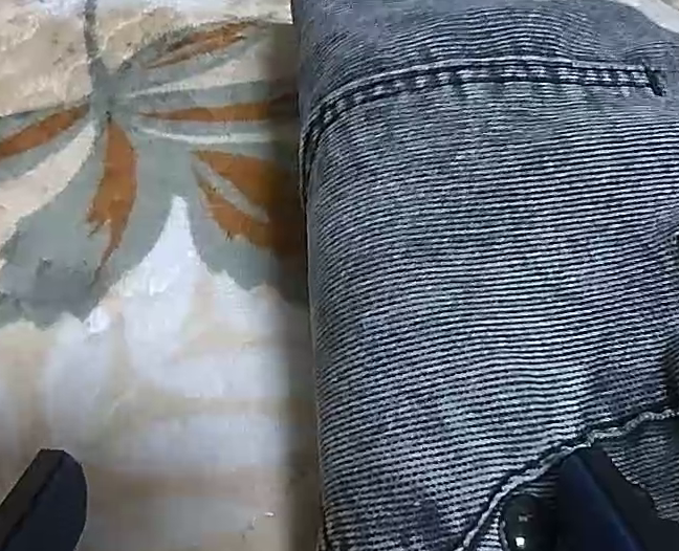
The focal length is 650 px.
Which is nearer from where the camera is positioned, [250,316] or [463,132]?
[463,132]

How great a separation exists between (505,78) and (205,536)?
0.382ft

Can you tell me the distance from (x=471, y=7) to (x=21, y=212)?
13.1 centimetres

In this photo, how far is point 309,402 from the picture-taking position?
0.458ft

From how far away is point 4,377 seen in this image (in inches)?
5.25

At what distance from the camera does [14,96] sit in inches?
7.58

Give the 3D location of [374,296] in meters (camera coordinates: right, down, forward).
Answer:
(0.006, 0.004, 0.116)

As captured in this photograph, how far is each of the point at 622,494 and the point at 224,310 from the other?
99mm

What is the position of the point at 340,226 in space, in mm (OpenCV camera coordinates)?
(0, -10, 127)

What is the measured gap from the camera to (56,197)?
0.168 metres

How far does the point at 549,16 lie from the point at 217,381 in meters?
0.118

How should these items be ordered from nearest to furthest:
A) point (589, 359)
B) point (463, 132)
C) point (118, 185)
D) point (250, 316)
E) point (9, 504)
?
point (9, 504), point (589, 359), point (463, 132), point (250, 316), point (118, 185)

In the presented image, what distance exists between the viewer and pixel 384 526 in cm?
9.9

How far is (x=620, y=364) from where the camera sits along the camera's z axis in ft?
0.361

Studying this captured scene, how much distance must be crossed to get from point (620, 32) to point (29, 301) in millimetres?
163

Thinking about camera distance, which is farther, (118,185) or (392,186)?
(118,185)

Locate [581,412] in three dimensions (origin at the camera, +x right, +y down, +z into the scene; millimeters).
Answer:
(43, 24, 107)

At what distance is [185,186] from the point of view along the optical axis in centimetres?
17.5

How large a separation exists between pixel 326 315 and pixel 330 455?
0.026 meters

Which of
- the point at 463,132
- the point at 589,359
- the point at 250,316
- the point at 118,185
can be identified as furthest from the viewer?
the point at 118,185

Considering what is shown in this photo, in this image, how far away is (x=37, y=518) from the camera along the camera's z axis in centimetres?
8.7

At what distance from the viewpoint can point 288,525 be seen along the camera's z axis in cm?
12.2
